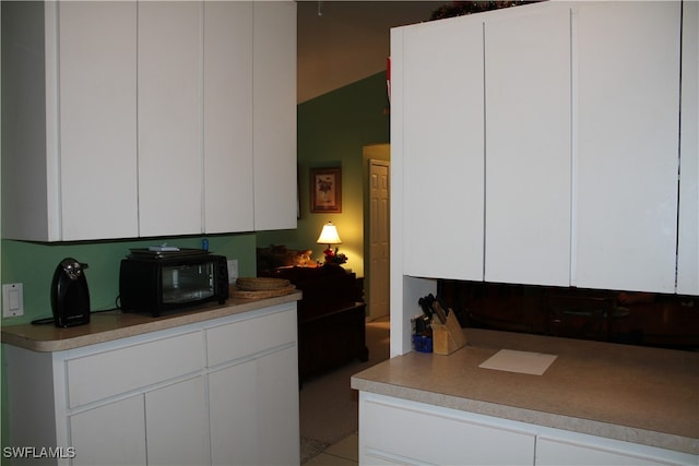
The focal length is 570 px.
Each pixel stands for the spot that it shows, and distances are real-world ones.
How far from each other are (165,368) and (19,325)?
0.60 meters

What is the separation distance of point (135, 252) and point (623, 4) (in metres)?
2.15

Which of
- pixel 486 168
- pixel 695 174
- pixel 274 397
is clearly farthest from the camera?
pixel 274 397

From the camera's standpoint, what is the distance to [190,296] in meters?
2.63

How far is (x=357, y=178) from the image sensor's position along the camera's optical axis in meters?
7.54

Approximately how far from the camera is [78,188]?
2.21m

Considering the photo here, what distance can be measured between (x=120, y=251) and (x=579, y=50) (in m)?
2.14

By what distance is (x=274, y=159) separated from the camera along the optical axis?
10.3ft

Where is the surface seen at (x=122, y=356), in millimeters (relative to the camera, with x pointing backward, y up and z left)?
(-2264, -488, 896)

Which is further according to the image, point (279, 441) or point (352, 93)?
point (352, 93)

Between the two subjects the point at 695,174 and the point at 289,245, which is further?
the point at 289,245

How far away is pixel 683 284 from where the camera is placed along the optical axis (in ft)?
5.43

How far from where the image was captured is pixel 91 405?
215 centimetres

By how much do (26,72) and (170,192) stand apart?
2.38ft

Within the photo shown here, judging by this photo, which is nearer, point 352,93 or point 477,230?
point 477,230

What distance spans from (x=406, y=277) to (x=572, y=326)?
1768 mm

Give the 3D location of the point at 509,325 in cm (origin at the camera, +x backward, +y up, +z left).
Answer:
(-373, -60, -104)

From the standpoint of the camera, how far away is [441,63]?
202 cm

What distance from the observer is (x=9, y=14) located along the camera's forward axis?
2.25 metres

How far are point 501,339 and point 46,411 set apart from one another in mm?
1774

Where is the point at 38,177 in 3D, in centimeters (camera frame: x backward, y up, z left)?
(-216, 21, 117)

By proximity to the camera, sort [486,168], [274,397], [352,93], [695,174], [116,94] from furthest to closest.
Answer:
[352,93] → [274,397] → [116,94] → [486,168] → [695,174]

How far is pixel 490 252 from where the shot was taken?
1.95 meters
